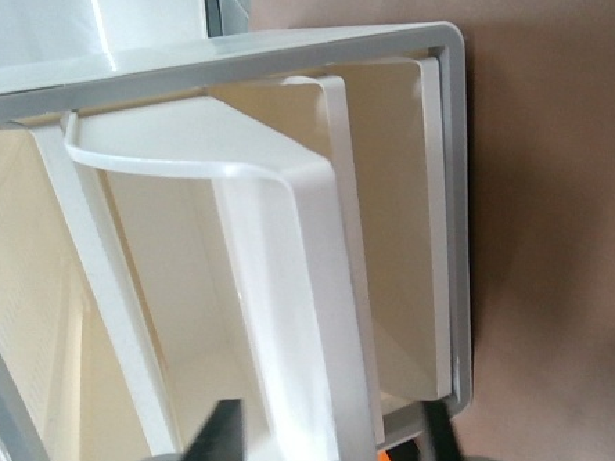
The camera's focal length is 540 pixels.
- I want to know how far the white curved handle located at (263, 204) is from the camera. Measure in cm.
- 13.7 centimetres.
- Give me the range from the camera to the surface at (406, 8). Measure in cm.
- 36.3 centimetres.
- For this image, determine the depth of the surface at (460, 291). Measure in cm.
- 35.9 centimetres.
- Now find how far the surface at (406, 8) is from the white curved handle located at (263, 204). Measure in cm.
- 27.9 centimetres.
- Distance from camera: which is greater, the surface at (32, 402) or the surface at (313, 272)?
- The surface at (32, 402).
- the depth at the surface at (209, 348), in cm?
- 58.8 centimetres.
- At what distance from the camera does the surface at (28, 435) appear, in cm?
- 30.3 centimetres.
